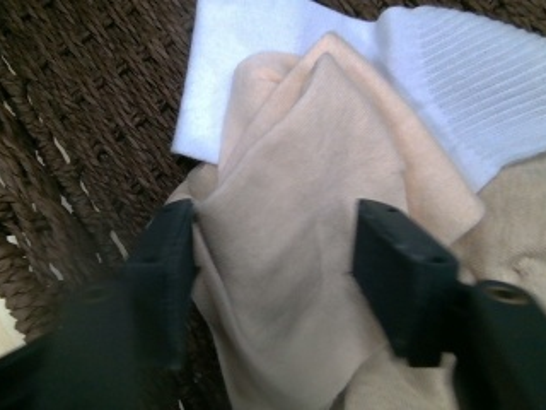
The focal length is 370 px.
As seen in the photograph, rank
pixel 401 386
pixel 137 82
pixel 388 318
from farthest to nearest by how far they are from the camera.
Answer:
pixel 137 82 > pixel 401 386 > pixel 388 318

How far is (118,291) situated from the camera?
0.066 m

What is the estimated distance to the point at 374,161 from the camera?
104 mm

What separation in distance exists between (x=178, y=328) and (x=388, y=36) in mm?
134

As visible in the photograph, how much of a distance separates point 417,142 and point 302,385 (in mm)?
84

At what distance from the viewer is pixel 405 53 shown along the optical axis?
0.146m

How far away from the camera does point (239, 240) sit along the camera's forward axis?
96mm

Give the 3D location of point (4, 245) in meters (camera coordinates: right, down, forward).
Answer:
(-0.079, 0.012, 0.102)

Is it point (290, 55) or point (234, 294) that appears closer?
point (234, 294)

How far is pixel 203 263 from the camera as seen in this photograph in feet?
0.319

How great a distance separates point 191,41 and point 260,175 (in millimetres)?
92

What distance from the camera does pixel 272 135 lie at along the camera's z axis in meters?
0.099

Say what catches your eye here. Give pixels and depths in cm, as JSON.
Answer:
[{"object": "beige cloth", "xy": [289, 171], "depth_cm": 9.9}, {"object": "white ribbed cloth", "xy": [478, 84], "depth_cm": 14.0}]

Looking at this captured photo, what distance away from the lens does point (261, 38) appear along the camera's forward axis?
0.502 ft

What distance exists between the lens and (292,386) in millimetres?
99

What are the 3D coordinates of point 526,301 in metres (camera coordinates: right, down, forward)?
(0.043, 0.016, 0.067)

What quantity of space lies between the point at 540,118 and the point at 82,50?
0.189 m

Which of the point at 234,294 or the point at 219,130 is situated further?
the point at 219,130
